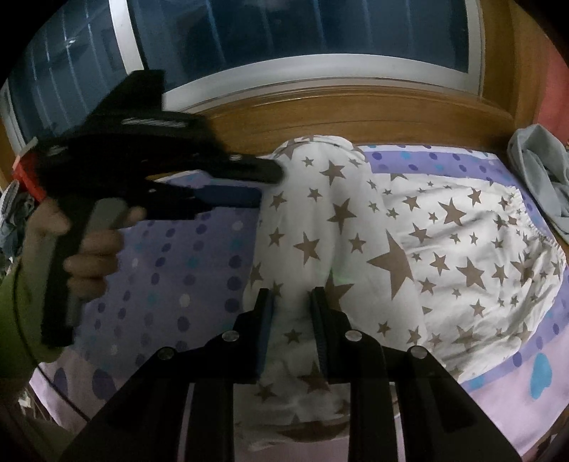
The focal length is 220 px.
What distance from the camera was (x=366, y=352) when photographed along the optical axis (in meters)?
0.070

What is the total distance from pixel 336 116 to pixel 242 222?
0.210 meters

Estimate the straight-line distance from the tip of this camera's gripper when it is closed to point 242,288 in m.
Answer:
0.085

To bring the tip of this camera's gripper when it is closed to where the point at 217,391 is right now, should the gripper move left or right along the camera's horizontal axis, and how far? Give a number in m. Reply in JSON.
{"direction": "left", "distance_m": 0.023}

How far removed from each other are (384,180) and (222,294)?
0.208 meters

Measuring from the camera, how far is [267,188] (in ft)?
0.555

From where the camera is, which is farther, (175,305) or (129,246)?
(129,246)

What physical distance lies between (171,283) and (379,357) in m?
0.223

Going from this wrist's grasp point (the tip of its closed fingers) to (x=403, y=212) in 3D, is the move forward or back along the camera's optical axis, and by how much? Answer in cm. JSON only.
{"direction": "forward", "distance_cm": 5.4}

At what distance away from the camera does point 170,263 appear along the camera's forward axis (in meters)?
0.236

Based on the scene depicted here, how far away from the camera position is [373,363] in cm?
6.4

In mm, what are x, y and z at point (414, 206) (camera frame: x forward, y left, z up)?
(184, -125, 32)

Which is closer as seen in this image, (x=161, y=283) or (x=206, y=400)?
(x=206, y=400)

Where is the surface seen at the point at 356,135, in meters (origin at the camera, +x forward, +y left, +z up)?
(0.305, -0.111, 0.163)

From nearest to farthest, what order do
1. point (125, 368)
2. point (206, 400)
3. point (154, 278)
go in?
point (206, 400)
point (125, 368)
point (154, 278)

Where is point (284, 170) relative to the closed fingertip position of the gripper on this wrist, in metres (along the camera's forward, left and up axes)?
(0.035, 0.002, 0.090)

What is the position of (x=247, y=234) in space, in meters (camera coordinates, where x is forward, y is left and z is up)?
(0.245, 0.043, 0.005)

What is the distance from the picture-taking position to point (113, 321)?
19.2 cm

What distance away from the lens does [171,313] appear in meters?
0.194

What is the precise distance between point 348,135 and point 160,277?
0.332m

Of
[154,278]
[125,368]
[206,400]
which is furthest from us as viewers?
[154,278]

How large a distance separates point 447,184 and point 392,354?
0.218 meters

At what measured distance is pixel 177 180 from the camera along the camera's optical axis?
33.4 cm

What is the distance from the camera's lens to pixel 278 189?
6.38 inches

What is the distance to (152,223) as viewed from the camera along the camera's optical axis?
0.957 ft

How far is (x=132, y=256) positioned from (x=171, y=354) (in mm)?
258

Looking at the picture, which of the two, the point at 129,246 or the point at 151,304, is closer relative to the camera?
the point at 151,304
